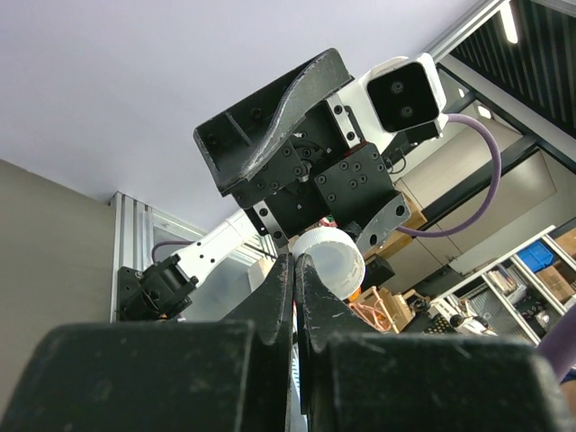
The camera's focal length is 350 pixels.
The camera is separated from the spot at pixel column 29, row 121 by 62 centimeters.
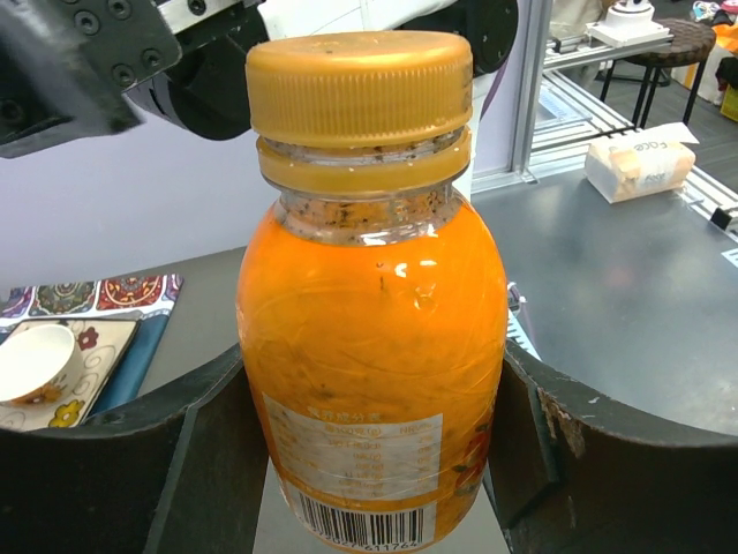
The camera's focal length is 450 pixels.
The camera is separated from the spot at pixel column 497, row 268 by 9 centimeters.
